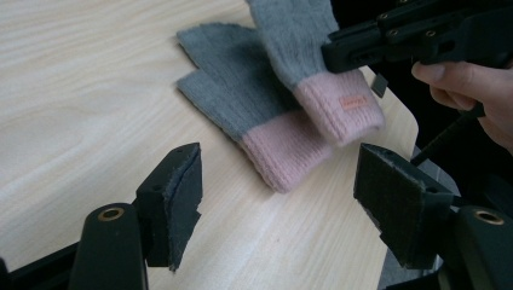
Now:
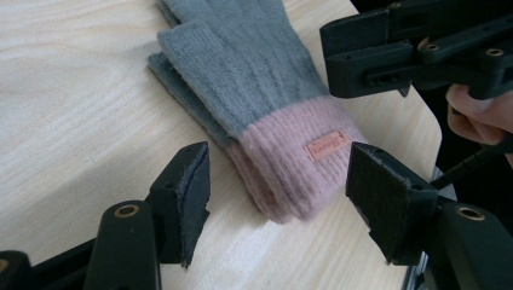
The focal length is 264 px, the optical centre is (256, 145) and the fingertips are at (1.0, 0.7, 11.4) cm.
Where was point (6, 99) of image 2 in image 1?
[91, 117]
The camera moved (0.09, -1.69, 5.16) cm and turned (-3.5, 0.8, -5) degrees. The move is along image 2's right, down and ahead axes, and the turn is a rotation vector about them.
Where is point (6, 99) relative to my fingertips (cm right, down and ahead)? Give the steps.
In image 1: (91, 117)
Lens distortion: small
Corrected for the turn = (91, 117) rotated by (3.5, -0.8, 5) degrees = (88, 85)
Parallax in x = 88 - 6 = 82 px
Pixels from centre = 88 - 256 = -168 px
Depth = (focal length * move right - pixels from centre * move ahead) / parallax = (264 * 0.09 - (-168) * 5.16) / 82 = (23.76 - (-866.88)) / 82 = 890.64 / 82 = 10.9 cm
Right of the camera = (x - centre x) * depth / focal length = (6 - 256) * 10.9 / 264 = -10.3 cm
Down from the camera = (y - centre y) * depth / focal length = (99 - 145) * 10.9 / 264 = -1.9 cm
Offset = (right, down, depth) - fingertips = (-10.3, -1.9, 10.9) - (1.0, 0.7, 11.4) = (-11.3, -2.6, -0.5) cm
Between the fingers? no
